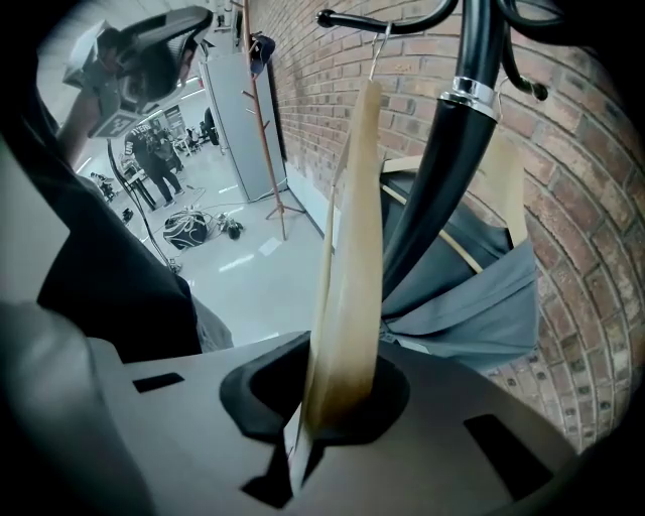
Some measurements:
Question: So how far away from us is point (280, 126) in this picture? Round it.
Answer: 127 cm

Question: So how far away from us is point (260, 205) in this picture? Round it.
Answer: 164 cm

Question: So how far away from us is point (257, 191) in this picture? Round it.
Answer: 162 cm

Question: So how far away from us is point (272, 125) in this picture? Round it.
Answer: 120 cm

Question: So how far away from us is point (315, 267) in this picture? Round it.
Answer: 115 cm

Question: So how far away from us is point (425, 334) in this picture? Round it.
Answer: 28 cm

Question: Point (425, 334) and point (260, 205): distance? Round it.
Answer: 182 cm

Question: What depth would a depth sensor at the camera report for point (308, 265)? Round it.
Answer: 117 cm

